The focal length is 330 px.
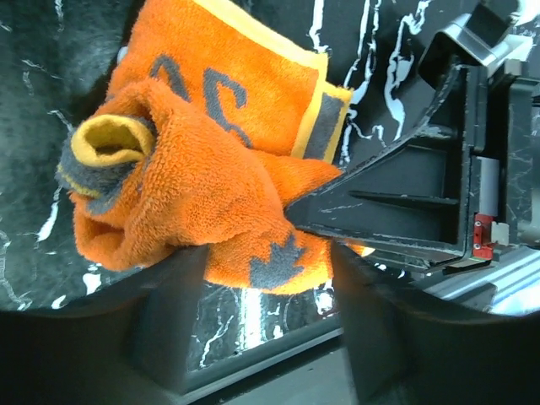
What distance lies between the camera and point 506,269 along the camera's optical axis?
46.1 centimetres

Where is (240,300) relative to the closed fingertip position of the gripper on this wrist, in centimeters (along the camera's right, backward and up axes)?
(-1.9, -7.6, -4.6)

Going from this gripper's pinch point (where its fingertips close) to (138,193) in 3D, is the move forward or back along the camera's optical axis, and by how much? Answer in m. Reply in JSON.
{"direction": "back", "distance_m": 0.037}

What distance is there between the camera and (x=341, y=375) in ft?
1.06

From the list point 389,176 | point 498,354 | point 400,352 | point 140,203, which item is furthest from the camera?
point 389,176

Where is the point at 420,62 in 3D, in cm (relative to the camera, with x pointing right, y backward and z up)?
(10.4, -22.6, 10.0)

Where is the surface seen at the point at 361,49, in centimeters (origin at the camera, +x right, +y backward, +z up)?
(5.6, -20.4, 9.8)

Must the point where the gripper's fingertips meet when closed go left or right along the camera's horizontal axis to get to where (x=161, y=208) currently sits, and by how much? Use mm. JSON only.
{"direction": "left", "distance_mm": 35}

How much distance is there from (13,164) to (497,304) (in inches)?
23.10

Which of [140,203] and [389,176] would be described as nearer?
[140,203]

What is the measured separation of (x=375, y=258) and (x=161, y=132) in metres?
0.14

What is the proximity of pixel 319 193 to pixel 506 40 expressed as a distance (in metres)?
0.15

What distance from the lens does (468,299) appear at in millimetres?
405

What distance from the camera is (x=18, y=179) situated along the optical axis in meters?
0.14

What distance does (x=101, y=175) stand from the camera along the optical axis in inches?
4.42

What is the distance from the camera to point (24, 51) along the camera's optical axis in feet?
0.41

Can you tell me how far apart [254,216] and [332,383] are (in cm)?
26.0

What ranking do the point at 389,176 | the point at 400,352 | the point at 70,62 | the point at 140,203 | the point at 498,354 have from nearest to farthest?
the point at 498,354, the point at 400,352, the point at 140,203, the point at 70,62, the point at 389,176

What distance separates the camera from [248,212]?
13.1 centimetres

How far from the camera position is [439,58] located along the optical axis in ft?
0.70

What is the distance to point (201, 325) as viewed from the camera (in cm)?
21.5

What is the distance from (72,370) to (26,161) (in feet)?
0.38

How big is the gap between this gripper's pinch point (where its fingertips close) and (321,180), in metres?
0.05

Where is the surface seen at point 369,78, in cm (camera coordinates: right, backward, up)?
(6.4, -21.5, 8.4)

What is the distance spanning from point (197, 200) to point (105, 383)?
0.208 ft

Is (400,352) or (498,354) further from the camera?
(400,352)

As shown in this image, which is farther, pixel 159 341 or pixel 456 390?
pixel 159 341
